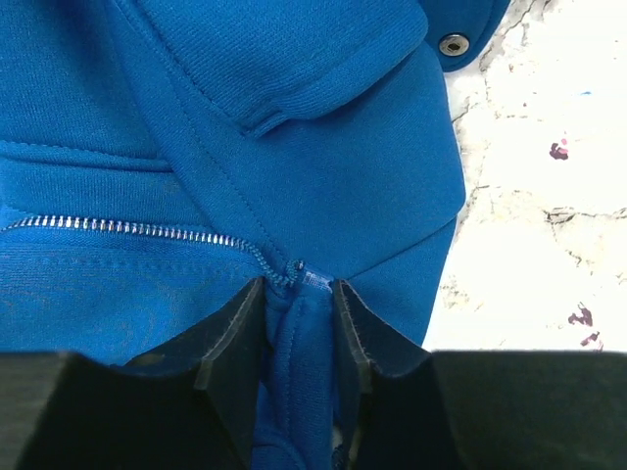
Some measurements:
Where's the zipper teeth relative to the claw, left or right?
Left.
